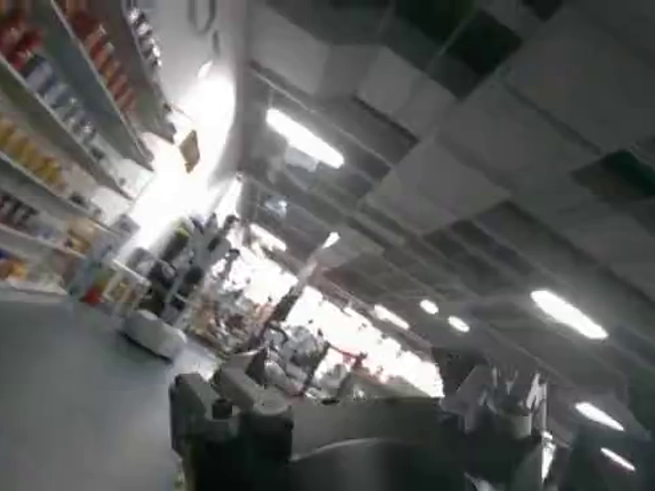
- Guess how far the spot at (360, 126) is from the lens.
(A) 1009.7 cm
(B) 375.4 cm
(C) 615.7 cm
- C
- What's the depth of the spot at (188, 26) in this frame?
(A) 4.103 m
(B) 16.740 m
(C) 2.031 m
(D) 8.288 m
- A
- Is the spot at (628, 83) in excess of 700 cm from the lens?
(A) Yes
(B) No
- B
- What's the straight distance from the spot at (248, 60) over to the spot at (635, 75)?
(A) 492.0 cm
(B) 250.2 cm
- A
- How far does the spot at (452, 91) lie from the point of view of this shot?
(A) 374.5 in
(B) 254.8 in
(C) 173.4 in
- C
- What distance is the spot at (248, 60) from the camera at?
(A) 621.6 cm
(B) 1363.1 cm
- A
